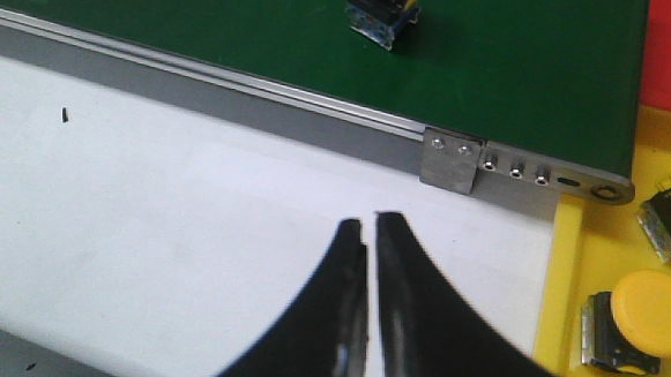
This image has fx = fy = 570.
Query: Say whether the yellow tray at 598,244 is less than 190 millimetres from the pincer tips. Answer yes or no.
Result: No.
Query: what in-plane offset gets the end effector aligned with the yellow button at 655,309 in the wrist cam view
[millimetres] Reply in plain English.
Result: 124 millimetres to the right and 103 millimetres down, roughly.
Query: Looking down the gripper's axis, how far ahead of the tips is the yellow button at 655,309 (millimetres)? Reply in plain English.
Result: Around 109 millimetres to go.
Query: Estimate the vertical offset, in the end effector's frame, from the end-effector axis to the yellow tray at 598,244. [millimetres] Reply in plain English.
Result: The up/down move of the end effector in its own frame that lines it up with the yellow tray at 598,244 is 130 millimetres down.
